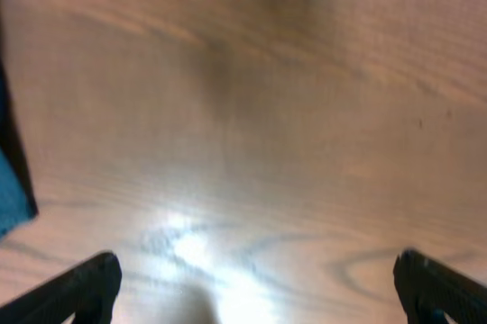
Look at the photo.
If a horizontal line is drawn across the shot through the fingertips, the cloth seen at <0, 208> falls above it.
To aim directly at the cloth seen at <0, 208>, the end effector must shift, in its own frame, down.
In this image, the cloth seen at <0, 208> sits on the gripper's left.
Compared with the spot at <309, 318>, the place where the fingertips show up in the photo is higher.
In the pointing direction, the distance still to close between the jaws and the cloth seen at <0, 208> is 0.160 meters.
